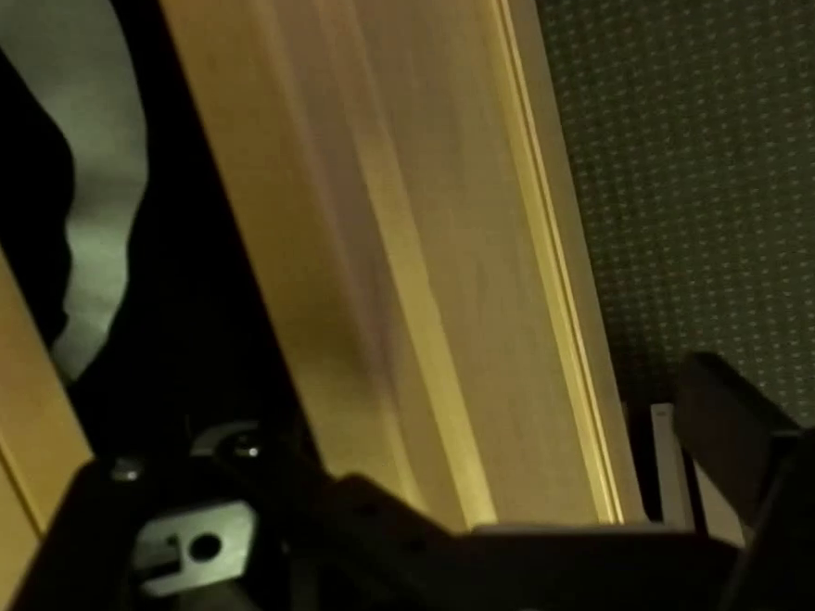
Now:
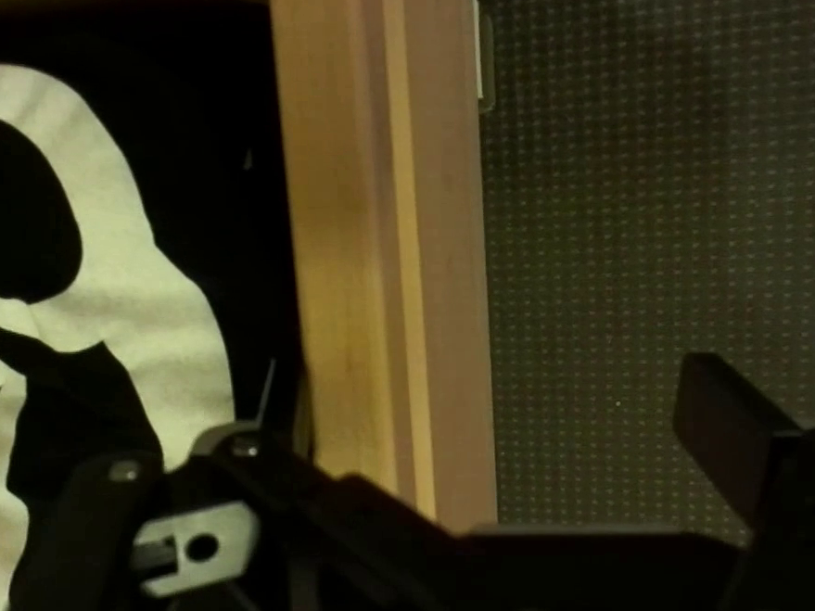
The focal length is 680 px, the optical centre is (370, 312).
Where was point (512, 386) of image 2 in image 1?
[694, 202]
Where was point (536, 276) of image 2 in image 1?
[708, 67]
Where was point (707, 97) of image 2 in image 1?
out of view
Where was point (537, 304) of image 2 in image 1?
[713, 100]
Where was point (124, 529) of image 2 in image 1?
on the gripper
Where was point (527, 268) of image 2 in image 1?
[695, 59]
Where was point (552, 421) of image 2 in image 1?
[747, 233]
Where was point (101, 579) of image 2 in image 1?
on the gripper
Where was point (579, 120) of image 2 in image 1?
out of view
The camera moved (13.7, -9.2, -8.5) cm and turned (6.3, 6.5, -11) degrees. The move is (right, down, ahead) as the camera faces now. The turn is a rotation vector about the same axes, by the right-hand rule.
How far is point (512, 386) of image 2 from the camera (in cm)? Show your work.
Same point in image 1: (694, 202)
Lens distortion: small
With the camera's turn undone = (694, 202) rotated by (-6.3, -6.5, 11) degrees = (609, 334)
Disparity in x = 609 - 512 = 97 px
Pixels from centre = 609 - 370 = 239 px
Depth = (focal length · move right - pixels from centre · move ahead) / disparity = (680 · 13.7 - 239 · (-8.5)) / 97 = (9316 - (-2031.5)) / 97 = 11347.5 / 97 = 117.0 cm
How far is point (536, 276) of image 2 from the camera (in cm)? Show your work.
Same point in image 1: (708, 67)
Lens distortion: small
With the camera's turn undone = (708, 67) rotated by (-6.3, -6.5, 11) degrees = (639, 214)
Disparity in x = 639 - 536 = 103 px
Pixels from centre = 639 - 370 = 269 px
Depth = (focal length · move right - pixels from centre · move ahead) / disparity = (680 · 13.7 - 269 · (-8.5)) / 103 = (9316 - (-2286.5)) / 103 = 11602.5 / 103 = 112.6 cm
